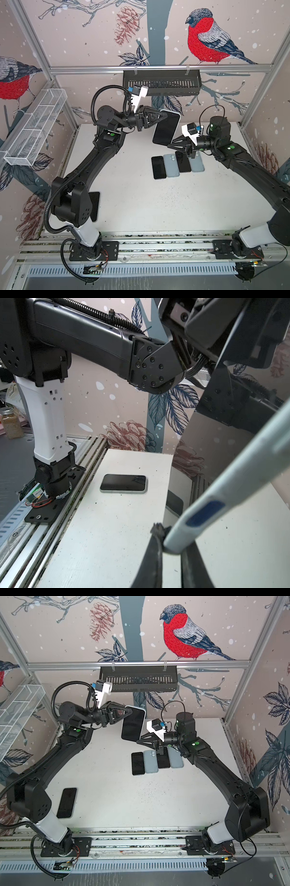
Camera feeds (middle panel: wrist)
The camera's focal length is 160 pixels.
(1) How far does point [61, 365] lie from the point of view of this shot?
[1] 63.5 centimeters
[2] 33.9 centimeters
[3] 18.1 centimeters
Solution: 2
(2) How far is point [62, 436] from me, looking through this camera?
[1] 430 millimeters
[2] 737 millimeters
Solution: 1
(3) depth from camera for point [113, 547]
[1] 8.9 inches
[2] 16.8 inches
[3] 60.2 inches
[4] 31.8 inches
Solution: 2
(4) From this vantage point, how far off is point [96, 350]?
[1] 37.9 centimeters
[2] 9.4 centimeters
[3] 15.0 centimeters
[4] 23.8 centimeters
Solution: 4
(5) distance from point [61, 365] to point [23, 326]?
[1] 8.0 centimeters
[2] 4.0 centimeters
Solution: 1
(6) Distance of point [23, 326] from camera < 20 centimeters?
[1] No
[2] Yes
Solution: 1
